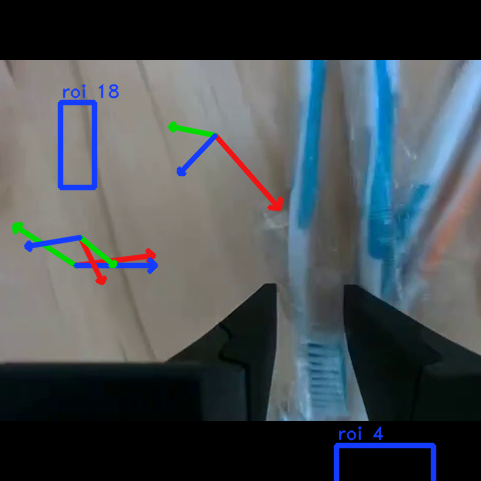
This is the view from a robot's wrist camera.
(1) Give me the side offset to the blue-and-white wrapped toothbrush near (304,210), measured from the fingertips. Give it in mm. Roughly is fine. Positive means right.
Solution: -2
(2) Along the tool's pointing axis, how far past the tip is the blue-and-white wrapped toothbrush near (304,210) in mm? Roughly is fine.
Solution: 12
